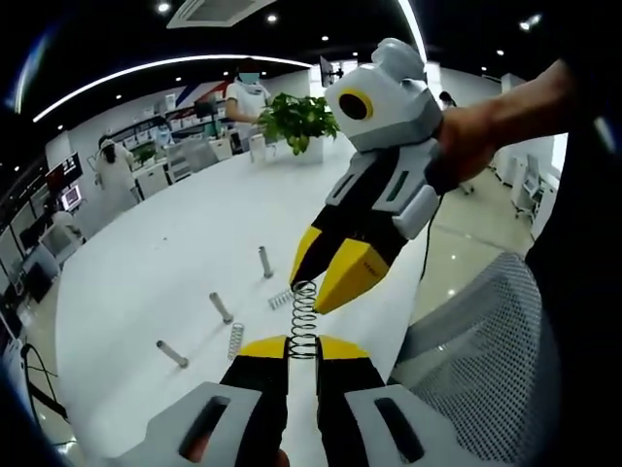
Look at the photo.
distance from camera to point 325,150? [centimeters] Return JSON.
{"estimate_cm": 109.1}
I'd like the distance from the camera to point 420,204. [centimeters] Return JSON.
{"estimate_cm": 10.1}
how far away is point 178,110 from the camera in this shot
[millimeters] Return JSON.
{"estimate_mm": 3696}
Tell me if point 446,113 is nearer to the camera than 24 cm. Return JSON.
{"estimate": true}
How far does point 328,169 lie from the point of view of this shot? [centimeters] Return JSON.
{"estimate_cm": 77.0}
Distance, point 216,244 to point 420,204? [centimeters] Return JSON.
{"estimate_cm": 42.0}
